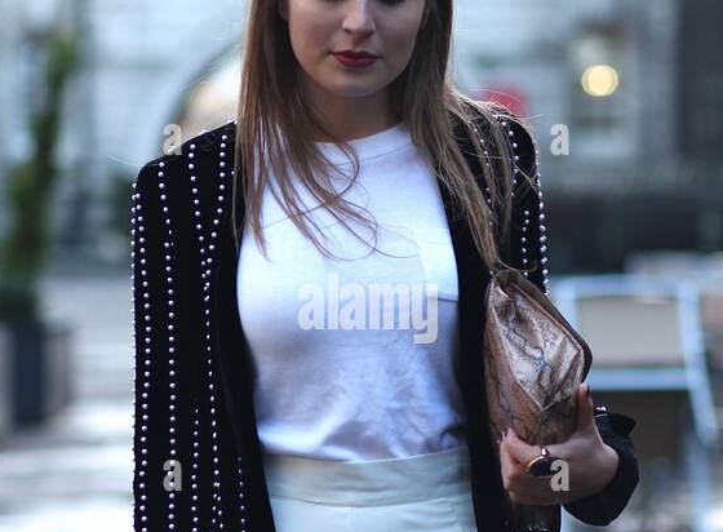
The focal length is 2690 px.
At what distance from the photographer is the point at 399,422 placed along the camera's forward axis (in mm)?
3013

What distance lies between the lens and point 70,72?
1811 centimetres

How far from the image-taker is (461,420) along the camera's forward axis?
3.05 meters

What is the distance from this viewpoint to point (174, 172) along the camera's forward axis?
310 centimetres

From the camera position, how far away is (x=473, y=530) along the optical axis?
3.05m

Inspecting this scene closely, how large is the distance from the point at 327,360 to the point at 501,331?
0.69 ft

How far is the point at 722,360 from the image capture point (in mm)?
14518

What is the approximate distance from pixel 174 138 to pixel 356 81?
1.19 meters

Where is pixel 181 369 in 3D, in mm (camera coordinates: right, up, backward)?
(-206, -119, -3076)

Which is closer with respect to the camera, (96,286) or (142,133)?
(96,286)

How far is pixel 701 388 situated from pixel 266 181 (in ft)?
26.3

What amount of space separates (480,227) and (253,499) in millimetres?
398

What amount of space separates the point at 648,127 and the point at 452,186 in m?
45.2

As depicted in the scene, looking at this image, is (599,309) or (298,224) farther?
(599,309)

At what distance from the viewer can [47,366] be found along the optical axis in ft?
58.5

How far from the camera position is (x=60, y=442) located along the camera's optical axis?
53.0 feet

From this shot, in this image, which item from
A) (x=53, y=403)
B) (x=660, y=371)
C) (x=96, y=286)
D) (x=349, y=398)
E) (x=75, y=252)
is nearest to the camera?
(x=349, y=398)

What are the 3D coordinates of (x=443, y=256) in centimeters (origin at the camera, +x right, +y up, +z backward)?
(9, 1, -303)

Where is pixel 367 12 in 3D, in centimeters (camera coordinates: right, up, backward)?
(1, 28, -298)

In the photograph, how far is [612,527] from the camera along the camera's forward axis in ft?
37.9

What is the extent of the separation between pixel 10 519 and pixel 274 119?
9.11 metres

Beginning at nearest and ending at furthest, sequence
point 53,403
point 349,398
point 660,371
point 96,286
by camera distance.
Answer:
point 349,398 < point 660,371 < point 53,403 < point 96,286
